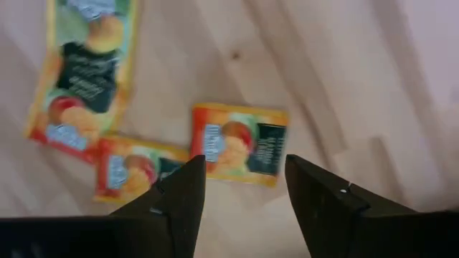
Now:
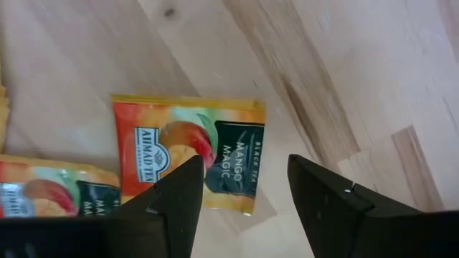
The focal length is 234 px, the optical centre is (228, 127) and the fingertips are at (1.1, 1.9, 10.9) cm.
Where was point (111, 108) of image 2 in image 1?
[191, 111]
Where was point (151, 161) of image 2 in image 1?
[213, 146]
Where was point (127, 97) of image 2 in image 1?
[203, 105]
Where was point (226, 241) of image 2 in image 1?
[253, 209]
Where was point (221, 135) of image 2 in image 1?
[259, 132]
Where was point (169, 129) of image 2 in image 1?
[227, 126]
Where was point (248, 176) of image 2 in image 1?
[274, 160]
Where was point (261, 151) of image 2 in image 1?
[282, 144]
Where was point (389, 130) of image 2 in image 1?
[367, 137]
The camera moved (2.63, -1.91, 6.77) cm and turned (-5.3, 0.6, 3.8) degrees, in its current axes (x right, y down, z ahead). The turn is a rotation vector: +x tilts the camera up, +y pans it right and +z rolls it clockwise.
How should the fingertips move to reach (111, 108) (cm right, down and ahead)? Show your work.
Match in image 1: (191, 111)
Lens distortion: small
Corrected for the turn = (191, 111) rotated by (5.3, -0.6, -3.8) degrees = (186, 92)
Parallax in x = 186 - 111 = 75 px
Pixels from centre = 186 - 228 = -42 px
Depth = (focal length * move right - pixels from centre * move ahead) / parallax = (234 * 2.63 - (-42) * 6.77) / 75 = (615.42 - (-284.34)) / 75 = 899.76 / 75 = 12.0 cm
Right of the camera = (x - centre x) * depth / focal length = (111 - 228) * 12.0 / 234 = -6.0 cm
Down from the camera = (y - centre y) * depth / focal length = (108 - 127) * 12.0 / 234 = -1.0 cm
From the fingertips = (right, down, depth) - fingertips = (-6.0, -1.0, 12.0) - (1.1, 1.9, 10.9) = (-7.1, -2.9, 1.1) cm
Would the fingertips close on that exact spot? no
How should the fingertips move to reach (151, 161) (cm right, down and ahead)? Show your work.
Match in image 1: (213, 146)
Lens distortion: small
Corrected for the turn = (213, 146) rotated by (5.3, -0.6, -3.8) degrees = (211, 125)
Parallax in x = 211 - 151 = 60 px
Pixels from centre = 211 - 228 = -17 px
Depth = (focal length * move right - pixels from centre * move ahead) / parallax = (234 * 2.63 - (-17) * 6.77) / 60 = (615.42 - (-115.09)) / 60 = 730.51 / 60 = 12.2 cm
Right of the camera = (x - centre x) * depth / focal length = (151 - 228) * 12.2 / 234 = -4.0 cm
Down from the camera = (y - centre y) * depth / focal length = (161 - 127) * 12.2 / 234 = 1.8 cm
From the fingertips = (right, down, depth) - fingertips = (-4.0, 1.8, 12.2) - (1.1, 1.9, 10.9) = (-5.1, -0.1, 1.3) cm
Would the fingertips close on that exact spot? no
